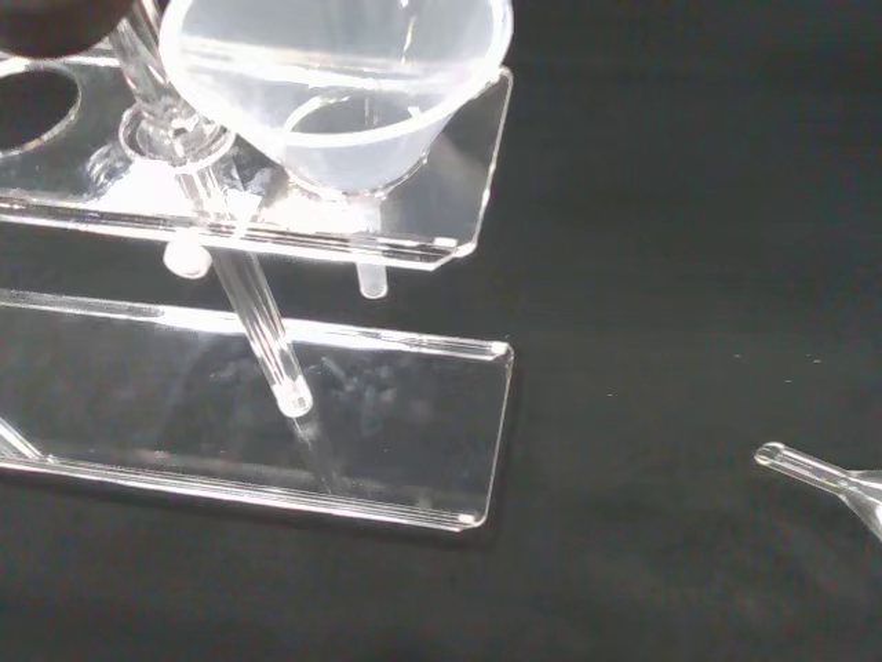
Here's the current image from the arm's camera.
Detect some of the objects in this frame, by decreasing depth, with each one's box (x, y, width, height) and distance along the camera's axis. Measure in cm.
clear acrylic rack: [0, 0, 513, 531], 41.1 cm
clear glass funnel: [755, 443, 127, 98], 35.5 cm
clear glass tube: [110, 0, 203, 418], 25.6 cm

